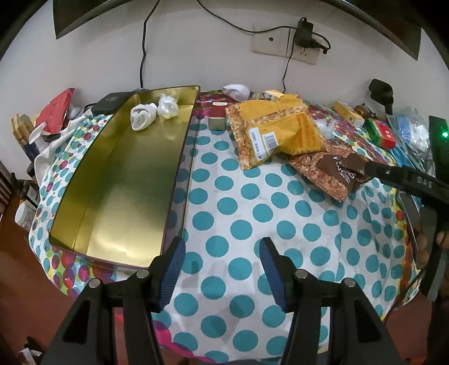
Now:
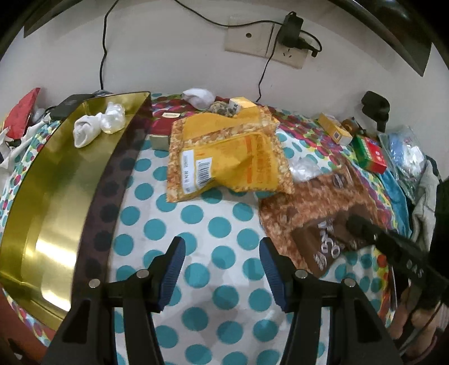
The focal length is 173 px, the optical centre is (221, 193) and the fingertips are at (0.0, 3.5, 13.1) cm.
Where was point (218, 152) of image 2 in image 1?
[277, 128]
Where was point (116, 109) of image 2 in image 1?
[170, 99]
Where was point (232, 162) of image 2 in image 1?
[290, 133]
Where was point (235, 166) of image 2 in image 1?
[293, 136]
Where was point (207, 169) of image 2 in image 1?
[273, 140]
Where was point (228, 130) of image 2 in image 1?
[282, 112]
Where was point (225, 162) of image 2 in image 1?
[285, 134]
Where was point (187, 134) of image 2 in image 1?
[247, 116]
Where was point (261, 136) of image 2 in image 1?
[305, 114]
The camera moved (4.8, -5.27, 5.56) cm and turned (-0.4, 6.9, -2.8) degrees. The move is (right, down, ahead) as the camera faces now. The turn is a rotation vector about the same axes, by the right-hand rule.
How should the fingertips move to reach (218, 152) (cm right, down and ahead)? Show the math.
In image 1: (277, 128)
Lens distortion: too large to triangulate
Depth ≈ 17.5 cm
Right of the camera = (x - centre x) × depth / focal length = (218 - 221) × 17.5 / 173 = -0.3 cm
Down from the camera = (y - centre y) × depth / focal length = (152 - 193) × 17.5 / 173 = -4.1 cm
Offset = (right, down, depth) - fingertips = (-0.3, -4.1, 17.5) - (0.0, 3.5, 13.1) = (-0.3, -7.6, 4.4) cm
Between the fingers? no
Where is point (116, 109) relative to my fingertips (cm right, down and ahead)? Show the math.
In image 1: (170, 99)
Lens distortion: too large to triangulate
Depth ≈ 22.1 cm
Right of the camera ≈ -17.2 cm
Down from the camera ≈ -13.8 cm
Offset = (right, down, depth) - fingertips = (-17.2, -13.8, 22.1) - (0.0, 3.5, 13.1) = (-17.2, -17.3, 9.0) cm
Between the fingers? no
